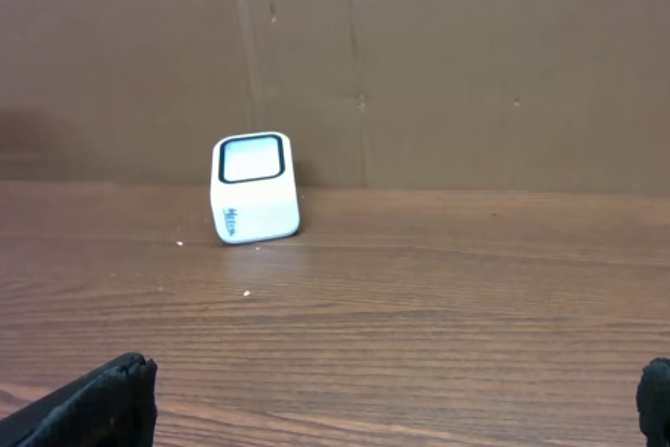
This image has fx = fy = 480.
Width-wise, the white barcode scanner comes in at 86 mm.
